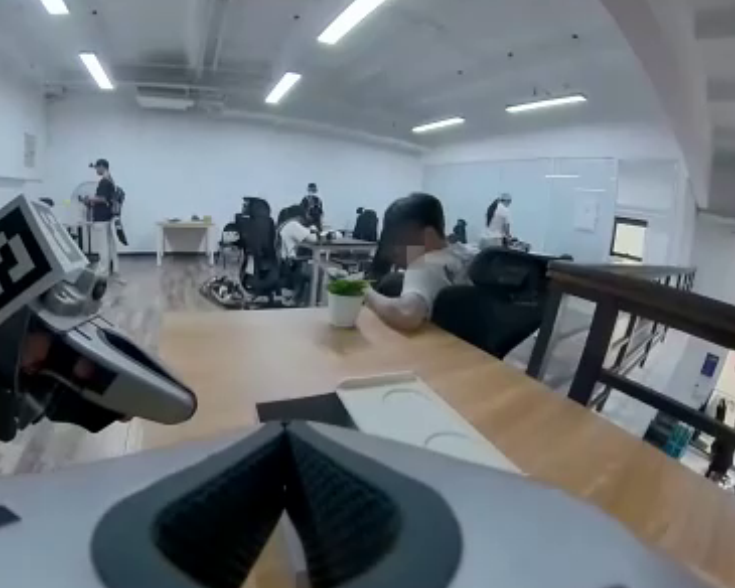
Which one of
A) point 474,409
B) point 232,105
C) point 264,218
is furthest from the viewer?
point 232,105

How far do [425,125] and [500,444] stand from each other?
6.67 meters

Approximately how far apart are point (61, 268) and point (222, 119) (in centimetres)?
592.1

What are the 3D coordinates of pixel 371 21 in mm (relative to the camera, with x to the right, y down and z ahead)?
(260, -3503, 3176)

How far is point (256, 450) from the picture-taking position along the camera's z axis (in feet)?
0.29

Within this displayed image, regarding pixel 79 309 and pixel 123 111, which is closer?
pixel 79 309

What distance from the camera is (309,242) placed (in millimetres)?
2930

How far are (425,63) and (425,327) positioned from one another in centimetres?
512.6

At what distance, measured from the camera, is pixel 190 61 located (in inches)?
132.81

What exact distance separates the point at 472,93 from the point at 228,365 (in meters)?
6.51

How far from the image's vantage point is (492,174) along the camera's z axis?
5506 mm

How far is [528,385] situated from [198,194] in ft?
18.13

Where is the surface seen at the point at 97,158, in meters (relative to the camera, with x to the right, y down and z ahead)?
(-4.537, -2.368, 3.608)

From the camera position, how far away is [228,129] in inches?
182.90

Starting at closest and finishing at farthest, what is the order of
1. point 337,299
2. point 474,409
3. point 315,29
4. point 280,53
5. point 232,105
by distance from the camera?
point 474,409
point 337,299
point 315,29
point 280,53
point 232,105

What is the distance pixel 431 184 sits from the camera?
646.8 centimetres

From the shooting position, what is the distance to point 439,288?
1.03m

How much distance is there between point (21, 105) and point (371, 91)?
6230 mm

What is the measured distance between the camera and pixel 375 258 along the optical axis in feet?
9.28

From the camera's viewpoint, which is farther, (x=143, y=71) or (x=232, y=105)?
(x=232, y=105)

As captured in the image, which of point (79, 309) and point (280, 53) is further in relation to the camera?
point (280, 53)

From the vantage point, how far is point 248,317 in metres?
0.86

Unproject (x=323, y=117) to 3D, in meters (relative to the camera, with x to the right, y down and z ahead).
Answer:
(-0.736, -3.464, 5.417)
